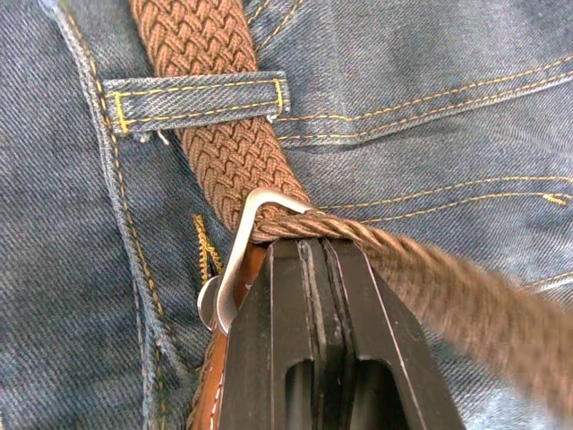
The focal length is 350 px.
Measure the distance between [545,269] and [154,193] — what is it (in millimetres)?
129

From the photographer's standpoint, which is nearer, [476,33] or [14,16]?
[14,16]

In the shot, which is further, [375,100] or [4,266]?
[375,100]

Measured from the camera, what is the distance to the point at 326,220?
0.294 feet

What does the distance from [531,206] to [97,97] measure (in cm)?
14.2

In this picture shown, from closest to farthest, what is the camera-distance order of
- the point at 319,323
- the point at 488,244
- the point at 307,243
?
1. the point at 319,323
2. the point at 307,243
3. the point at 488,244

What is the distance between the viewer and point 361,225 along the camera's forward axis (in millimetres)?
92

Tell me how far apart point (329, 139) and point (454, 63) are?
0.193 ft

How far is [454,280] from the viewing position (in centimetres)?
9.3

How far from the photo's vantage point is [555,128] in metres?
0.132

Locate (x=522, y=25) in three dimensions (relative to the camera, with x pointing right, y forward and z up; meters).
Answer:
(0.094, 0.139, 0.074)

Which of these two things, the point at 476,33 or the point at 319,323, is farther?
the point at 476,33

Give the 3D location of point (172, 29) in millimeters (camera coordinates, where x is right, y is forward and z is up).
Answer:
(-33, 99, 52)

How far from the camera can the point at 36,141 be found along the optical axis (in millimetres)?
92

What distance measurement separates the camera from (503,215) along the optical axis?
119 millimetres

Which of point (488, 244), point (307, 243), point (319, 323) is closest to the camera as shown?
point (319, 323)

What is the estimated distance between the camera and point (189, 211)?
9.9 cm

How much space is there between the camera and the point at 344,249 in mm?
80

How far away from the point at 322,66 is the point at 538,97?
0.291 feet

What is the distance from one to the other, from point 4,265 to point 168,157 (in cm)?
4.8

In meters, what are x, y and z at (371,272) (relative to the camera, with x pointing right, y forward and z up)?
(0.017, 0.072, -0.013)

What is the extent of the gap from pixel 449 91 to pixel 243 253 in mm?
96

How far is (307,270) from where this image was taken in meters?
0.073
